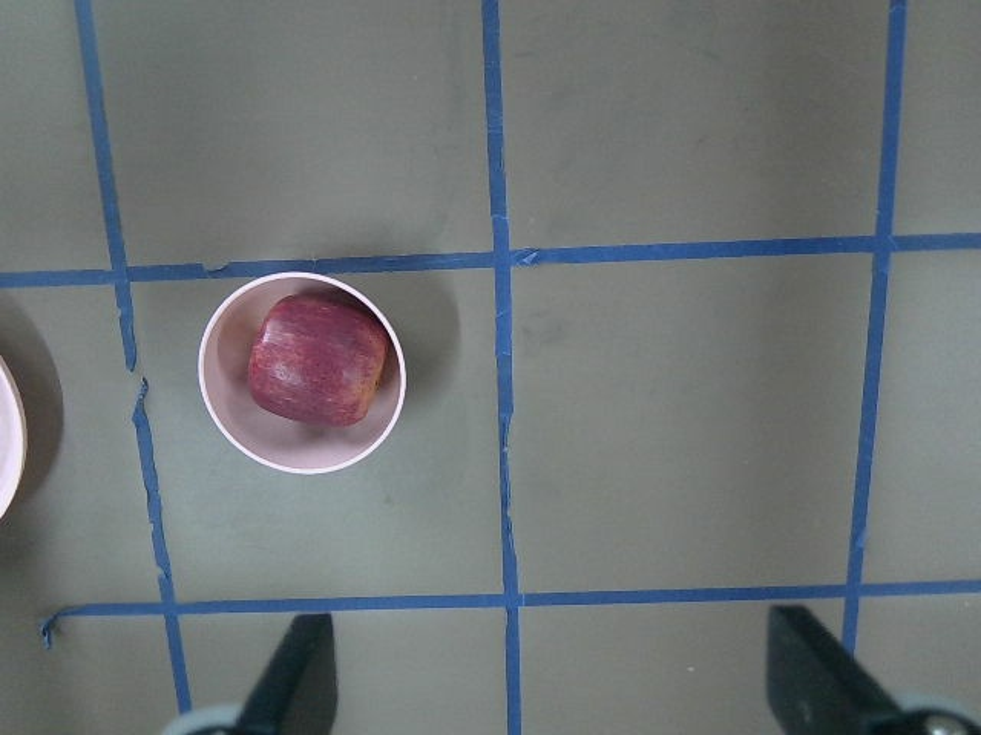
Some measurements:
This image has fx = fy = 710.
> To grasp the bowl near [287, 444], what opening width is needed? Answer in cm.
11.8
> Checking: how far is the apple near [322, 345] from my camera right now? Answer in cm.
39.8
